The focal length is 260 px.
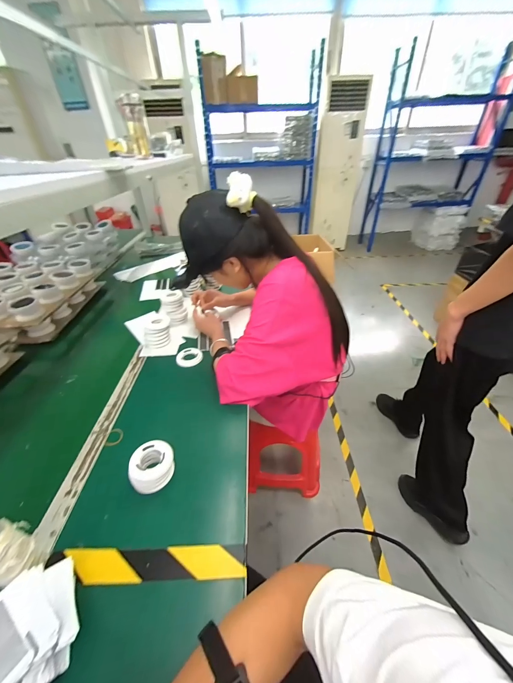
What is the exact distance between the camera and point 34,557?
37.4cm

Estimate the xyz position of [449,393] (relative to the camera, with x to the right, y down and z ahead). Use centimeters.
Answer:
(59.1, 16.1, 80.4)

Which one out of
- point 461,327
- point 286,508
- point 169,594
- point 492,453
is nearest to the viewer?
point 169,594

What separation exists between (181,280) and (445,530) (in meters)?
1.283

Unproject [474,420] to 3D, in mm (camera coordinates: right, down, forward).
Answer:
(1165, 422, 1399)

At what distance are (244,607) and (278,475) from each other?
0.806 meters

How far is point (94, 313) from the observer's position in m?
1.062

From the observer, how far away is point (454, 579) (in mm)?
930

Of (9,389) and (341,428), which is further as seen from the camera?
(341,428)

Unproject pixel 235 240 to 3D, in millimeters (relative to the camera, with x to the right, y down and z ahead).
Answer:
(-47, -228, 592)

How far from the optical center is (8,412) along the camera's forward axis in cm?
71.8

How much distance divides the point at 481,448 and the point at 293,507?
0.964m

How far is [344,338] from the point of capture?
76.7 cm

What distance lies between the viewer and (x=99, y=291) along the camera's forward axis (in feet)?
3.782

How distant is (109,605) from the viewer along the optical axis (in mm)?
392

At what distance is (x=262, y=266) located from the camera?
0.670m

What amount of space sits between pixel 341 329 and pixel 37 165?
85.5 centimetres

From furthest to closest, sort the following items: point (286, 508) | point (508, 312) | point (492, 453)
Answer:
point (492, 453)
point (286, 508)
point (508, 312)

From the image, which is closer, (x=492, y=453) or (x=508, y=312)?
(x=508, y=312)

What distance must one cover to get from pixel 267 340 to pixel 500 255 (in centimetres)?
53.2

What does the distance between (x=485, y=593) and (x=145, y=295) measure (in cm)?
166.0

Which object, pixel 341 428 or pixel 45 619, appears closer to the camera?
pixel 45 619

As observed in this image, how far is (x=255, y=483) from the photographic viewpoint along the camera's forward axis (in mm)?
1059
